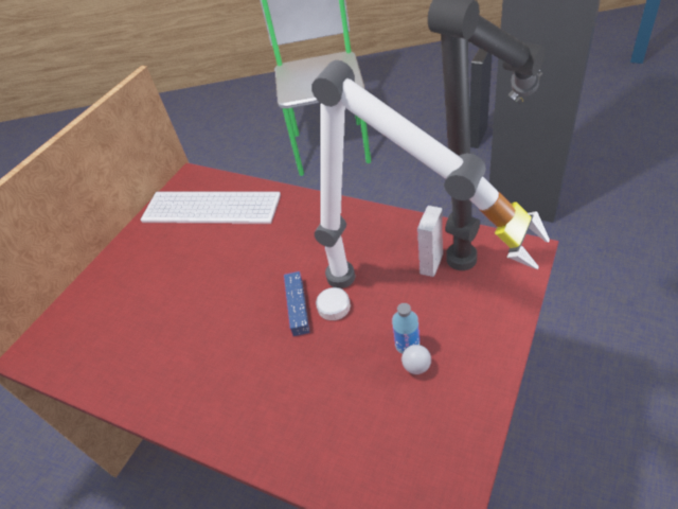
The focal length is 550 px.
camera range to the box seen at (430, 241): 4.5 ft
the ball seen at (416, 360) vs pixel (214, 209) closest: the ball seen at (416, 360)
sensor-to-keyboard seen at (212, 208) distance: 5.8 ft
est. distance the keyboard seen at (212, 208) to the ball seen at (416, 360): 2.9 ft
real distance the box seen at (430, 241) to pixel (341, 91): 1.6 ft
